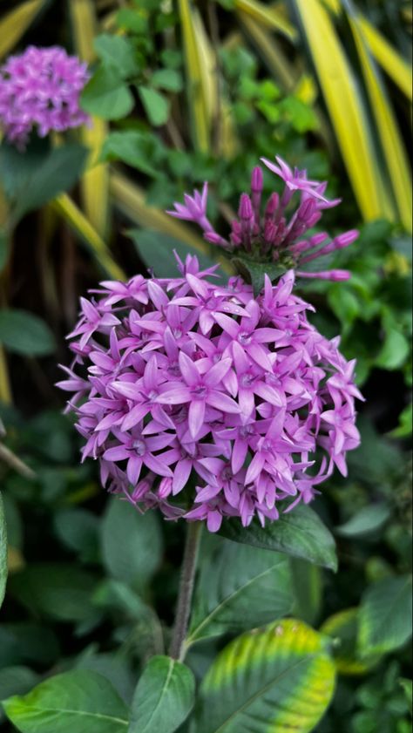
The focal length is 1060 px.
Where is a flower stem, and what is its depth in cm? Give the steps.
Position in the image: (186, 590)
Edges: (176, 658), (195, 522)
Size in the image = sqrt((195 - 176)**2 + (658 - 522)**2) = 137 px
Actual size ~ 4.0 cm
Depth = focal length * actual size / size in the image = 1060 * 4.0 / 137 = 30.9 cm
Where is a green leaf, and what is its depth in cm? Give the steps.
Position in the image: (288, 536)
Edges: (221, 525), (334, 543)
Size in the image = sqrt((334 - 221)**2 + (543 - 525)**2) = 114 px
Actual size ~ 3.1 cm
Depth = focal length * actual size / size in the image = 1060 * 3.1 / 114 = 28.8 cm
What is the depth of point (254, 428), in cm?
26.4
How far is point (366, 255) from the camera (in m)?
0.40
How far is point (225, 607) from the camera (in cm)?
33.6
